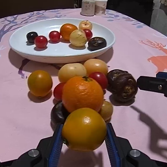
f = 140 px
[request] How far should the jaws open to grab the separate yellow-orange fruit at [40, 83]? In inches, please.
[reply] 1.4
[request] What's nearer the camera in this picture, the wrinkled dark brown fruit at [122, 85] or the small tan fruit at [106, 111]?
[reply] small tan fruit
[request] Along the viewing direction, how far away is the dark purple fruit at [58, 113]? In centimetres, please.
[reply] 15.2
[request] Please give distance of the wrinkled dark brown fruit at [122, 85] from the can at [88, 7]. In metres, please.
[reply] 0.548
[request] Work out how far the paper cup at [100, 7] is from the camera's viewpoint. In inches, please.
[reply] 23.3
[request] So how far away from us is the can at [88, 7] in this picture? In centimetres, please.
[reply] 56.6
